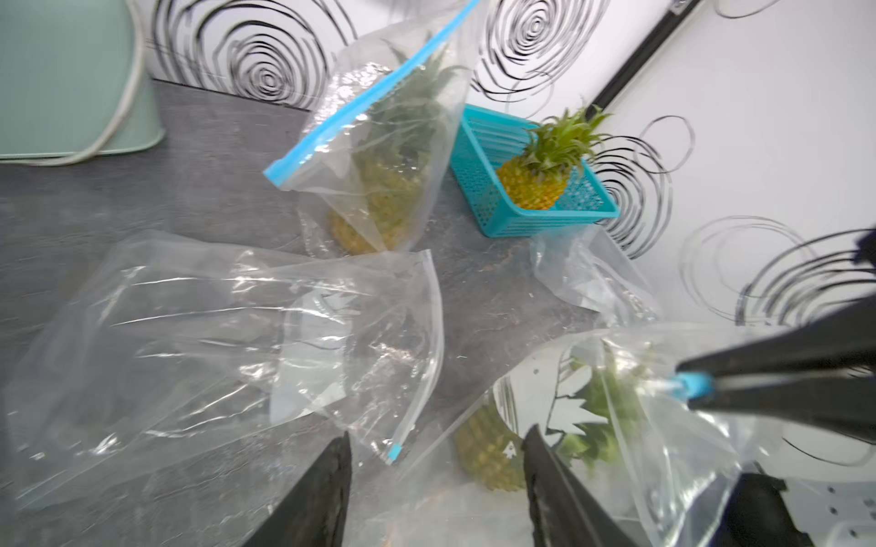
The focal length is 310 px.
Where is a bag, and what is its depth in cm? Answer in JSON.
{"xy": [369, 158], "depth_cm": 26.8}
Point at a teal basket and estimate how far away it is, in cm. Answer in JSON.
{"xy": [491, 137], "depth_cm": 67.0}
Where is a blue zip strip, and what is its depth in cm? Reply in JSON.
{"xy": [281, 169], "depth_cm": 20.6}
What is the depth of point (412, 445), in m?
0.342
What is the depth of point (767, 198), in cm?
57.8
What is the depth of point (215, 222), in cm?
36.7
